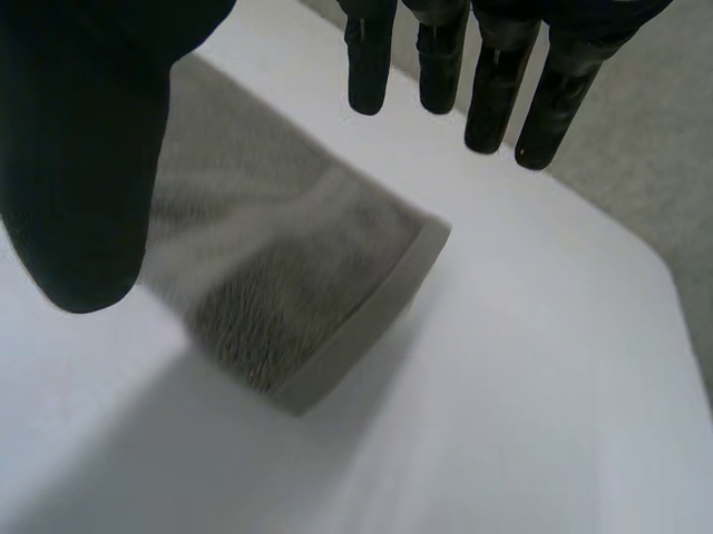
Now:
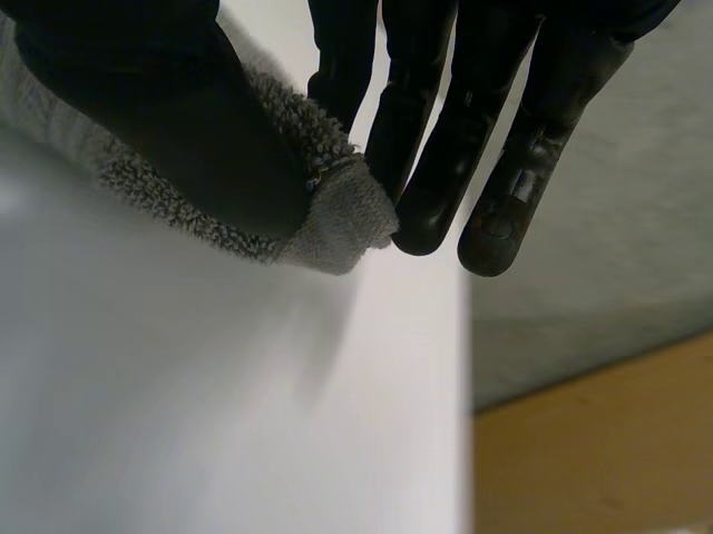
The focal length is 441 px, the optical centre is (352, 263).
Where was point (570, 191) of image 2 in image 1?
out of view
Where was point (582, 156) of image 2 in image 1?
out of view
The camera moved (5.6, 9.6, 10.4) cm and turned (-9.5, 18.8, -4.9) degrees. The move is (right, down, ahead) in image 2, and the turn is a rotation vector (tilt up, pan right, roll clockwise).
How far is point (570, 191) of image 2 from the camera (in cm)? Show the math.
In image 1: out of view, so can't triangulate
Estimated depth ≈ 62.0 cm
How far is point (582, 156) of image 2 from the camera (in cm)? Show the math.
In image 1: out of view, so can't triangulate
Estimated depth ≈ 58.6 cm
